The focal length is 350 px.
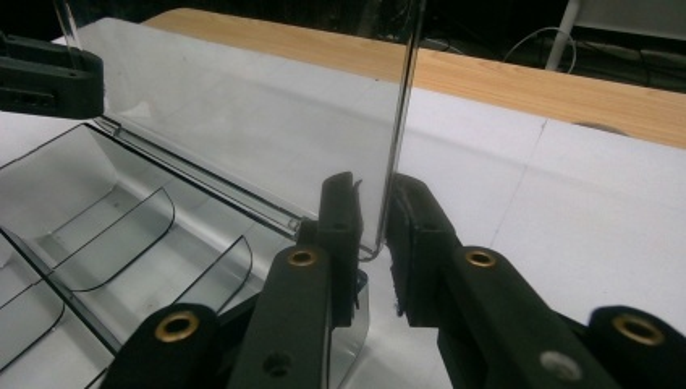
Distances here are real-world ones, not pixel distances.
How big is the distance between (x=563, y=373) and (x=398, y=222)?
0.151ft

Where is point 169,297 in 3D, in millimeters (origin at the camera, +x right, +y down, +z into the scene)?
(-78, 46, 158)

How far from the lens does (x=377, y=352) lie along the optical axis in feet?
0.44

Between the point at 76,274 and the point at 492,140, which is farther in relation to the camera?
the point at 492,140

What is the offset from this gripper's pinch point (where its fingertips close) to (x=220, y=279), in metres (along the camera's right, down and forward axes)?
(-0.059, 0.028, 0.032)

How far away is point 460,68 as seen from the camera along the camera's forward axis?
1.004ft

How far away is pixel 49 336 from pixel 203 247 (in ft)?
0.23

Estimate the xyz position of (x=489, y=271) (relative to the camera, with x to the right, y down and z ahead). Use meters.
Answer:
(0.028, 0.014, 0.066)

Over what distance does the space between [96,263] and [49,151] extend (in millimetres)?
68

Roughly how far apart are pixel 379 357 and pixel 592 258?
10.1 cm

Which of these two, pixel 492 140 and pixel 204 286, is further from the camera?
pixel 492 140

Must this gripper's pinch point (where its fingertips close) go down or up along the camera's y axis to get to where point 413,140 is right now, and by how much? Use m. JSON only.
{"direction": "up", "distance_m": 0.040}

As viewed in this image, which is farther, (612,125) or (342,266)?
(612,125)

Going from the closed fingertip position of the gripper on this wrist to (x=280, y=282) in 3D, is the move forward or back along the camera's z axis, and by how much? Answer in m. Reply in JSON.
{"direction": "back", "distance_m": 0.048}

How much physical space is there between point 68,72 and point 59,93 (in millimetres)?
11

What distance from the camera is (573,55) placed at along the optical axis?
131.7 cm

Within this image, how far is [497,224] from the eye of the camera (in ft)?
0.55

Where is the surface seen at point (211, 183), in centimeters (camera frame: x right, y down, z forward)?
(-5.0, -0.4, 13.4)

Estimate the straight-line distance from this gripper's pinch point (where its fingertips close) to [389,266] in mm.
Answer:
54

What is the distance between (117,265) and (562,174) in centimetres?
22.9

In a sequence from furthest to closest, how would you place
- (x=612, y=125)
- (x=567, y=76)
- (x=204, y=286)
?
(x=567, y=76), (x=612, y=125), (x=204, y=286)

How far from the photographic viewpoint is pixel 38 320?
0.15 m

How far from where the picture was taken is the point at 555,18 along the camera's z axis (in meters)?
1.26

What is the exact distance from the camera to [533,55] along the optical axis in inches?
56.25

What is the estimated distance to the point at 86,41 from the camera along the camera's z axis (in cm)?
16.8

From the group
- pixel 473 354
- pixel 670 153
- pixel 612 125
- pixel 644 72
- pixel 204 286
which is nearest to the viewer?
pixel 473 354

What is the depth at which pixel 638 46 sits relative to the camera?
143.3 centimetres
